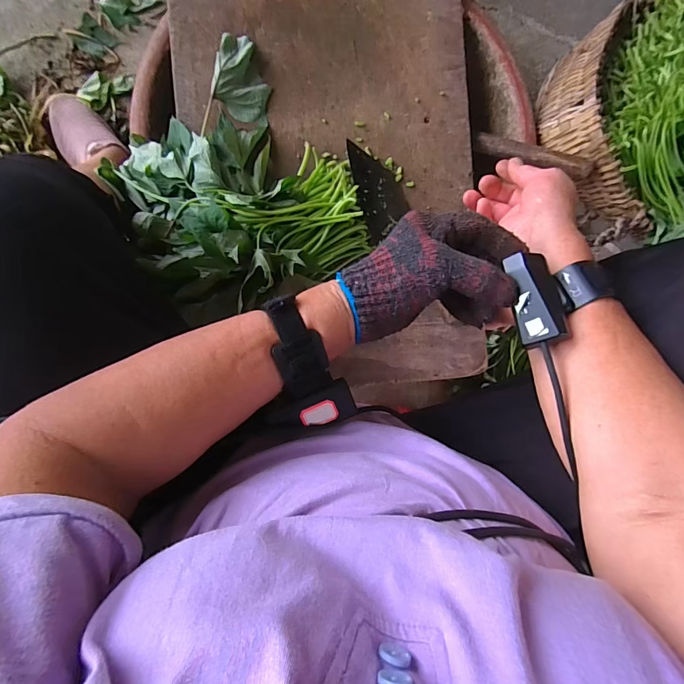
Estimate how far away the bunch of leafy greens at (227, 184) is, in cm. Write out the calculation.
Edge pixels: (216, 54), (370, 251)
Physical span ~ 33.0 cm
Apparent span = sqrt((370 - 216)**2 + (251 - 54)**2) = 250 px
Focal length ~ 400 px
Depth = focal length * physical span / apparent span = 400 * 33.0 / 250 = 52.8 cm
